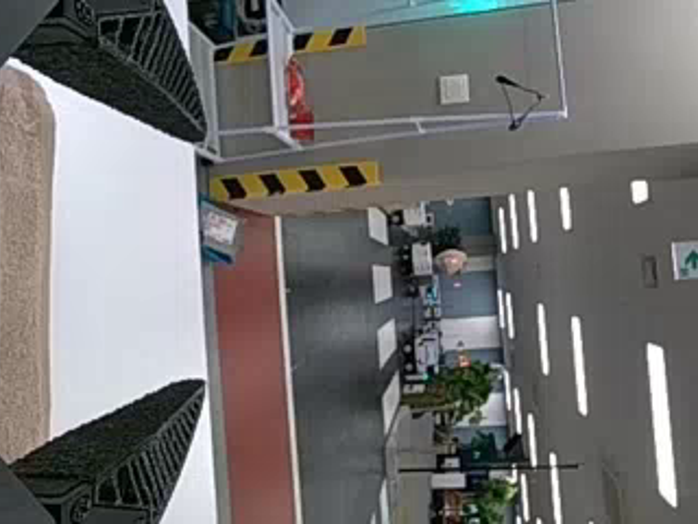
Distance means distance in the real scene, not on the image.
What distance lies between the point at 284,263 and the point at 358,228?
105.89 inches

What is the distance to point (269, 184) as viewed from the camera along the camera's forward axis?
2214mm

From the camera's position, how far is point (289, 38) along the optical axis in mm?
2035

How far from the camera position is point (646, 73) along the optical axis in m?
1.843

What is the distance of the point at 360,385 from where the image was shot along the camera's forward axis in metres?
5.397

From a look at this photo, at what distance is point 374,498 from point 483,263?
5.617 metres

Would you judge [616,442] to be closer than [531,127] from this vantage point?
No

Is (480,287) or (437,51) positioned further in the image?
(480,287)

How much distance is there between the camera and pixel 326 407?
160.86 inches

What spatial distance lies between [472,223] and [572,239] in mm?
4002

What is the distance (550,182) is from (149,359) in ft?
7.949

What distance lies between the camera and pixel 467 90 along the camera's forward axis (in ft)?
6.587

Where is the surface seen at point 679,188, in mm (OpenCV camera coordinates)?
(2281, -505, 3041)

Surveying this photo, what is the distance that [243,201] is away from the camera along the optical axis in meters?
2.413

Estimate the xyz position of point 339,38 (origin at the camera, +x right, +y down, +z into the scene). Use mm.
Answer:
(-40, -1013, 2141)

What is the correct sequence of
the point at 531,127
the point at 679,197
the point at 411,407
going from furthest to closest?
the point at 411,407 > the point at 679,197 > the point at 531,127

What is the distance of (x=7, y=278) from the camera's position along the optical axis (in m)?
0.309
